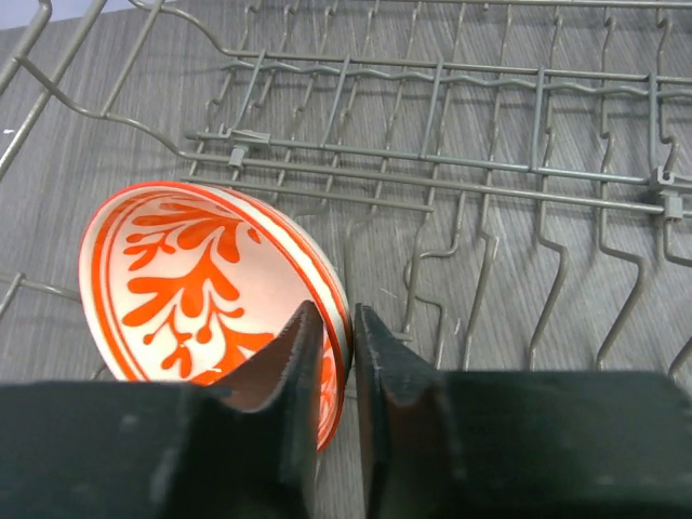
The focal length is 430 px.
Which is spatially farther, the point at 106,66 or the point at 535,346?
the point at 106,66

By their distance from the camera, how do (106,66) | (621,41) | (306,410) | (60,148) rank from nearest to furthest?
(306,410)
(621,41)
(60,148)
(106,66)

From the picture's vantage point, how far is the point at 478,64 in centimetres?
25.8

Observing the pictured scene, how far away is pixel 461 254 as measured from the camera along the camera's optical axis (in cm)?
22.0

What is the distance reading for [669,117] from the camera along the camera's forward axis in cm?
23.5

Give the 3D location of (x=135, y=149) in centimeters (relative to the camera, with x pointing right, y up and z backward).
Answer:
(-13.9, 7.4, -27.6)

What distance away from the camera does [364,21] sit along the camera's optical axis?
0.29 metres

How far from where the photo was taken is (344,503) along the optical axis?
18.2 centimetres

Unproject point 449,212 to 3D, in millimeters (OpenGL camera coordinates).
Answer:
(55, 27, -230)

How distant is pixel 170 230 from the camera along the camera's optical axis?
173 millimetres

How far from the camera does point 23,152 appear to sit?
288 millimetres

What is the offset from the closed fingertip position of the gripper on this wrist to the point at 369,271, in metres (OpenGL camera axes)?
(0.015, 0.013, -0.074)

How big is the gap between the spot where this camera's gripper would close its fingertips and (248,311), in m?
0.06

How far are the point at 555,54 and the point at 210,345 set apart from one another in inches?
10.36

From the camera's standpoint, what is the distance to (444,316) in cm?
20.7

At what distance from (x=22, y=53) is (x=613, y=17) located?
337 mm

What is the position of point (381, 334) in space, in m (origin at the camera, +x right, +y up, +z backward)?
(0.009, -0.019, -0.110)

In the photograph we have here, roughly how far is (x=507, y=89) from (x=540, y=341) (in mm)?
154

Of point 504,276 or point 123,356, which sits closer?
point 123,356

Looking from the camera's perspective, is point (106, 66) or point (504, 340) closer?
point (504, 340)

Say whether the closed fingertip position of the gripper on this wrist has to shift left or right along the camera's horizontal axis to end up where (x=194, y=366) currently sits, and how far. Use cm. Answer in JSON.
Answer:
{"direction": "left", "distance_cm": 6.5}

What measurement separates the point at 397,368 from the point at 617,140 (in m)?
0.22

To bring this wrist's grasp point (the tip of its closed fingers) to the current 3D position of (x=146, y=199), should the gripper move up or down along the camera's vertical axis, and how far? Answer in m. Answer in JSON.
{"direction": "up", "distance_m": 0.040}

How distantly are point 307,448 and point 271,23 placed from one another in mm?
308

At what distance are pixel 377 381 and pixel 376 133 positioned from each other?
0.20 metres

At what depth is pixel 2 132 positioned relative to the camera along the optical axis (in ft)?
0.98

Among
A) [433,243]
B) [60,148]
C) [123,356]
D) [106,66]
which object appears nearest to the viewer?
[123,356]
